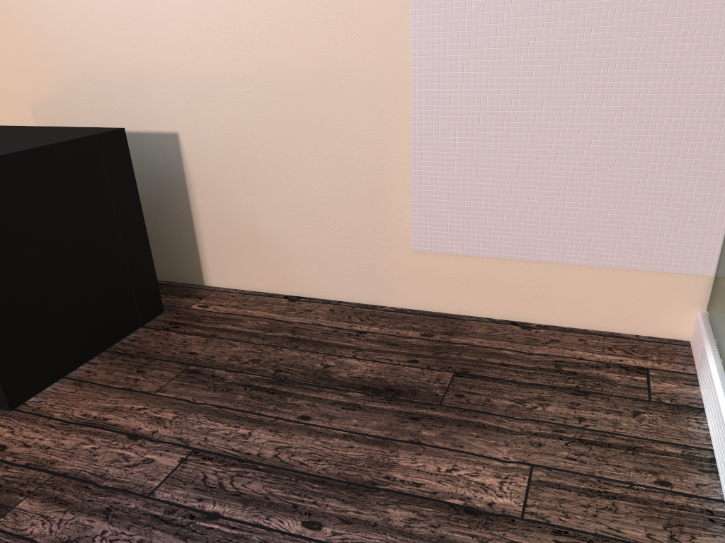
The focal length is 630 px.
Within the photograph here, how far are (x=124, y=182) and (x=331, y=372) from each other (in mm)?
1062

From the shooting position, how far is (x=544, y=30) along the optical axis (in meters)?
2.00

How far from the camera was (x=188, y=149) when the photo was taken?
2638 millimetres

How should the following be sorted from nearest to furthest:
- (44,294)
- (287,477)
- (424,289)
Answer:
(287,477), (44,294), (424,289)

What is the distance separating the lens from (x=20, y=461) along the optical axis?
1.77 m

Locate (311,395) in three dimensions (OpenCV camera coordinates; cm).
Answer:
(-16, 32, 203)

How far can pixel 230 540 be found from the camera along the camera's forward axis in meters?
1.48

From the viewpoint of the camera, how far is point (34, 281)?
202 centimetres

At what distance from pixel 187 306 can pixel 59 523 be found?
1.28 m

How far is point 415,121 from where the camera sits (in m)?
2.26

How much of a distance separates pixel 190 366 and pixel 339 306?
70cm

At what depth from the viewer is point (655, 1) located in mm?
1867

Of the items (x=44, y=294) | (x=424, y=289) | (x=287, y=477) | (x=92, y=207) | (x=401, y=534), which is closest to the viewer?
(x=401, y=534)

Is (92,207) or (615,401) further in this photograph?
(92,207)

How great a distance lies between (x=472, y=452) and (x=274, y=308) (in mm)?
1210

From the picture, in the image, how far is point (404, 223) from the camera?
2.44m

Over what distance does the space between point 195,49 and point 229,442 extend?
1.54m

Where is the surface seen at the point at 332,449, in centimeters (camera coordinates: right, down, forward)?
(-8, 43, 177)

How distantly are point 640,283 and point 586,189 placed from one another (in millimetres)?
396

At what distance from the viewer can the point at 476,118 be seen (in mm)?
2178

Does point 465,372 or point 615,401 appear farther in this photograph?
point 465,372

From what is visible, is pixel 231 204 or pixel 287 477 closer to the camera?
pixel 287 477

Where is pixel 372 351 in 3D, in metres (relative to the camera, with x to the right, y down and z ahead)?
(0.04, 0.20, 2.28)
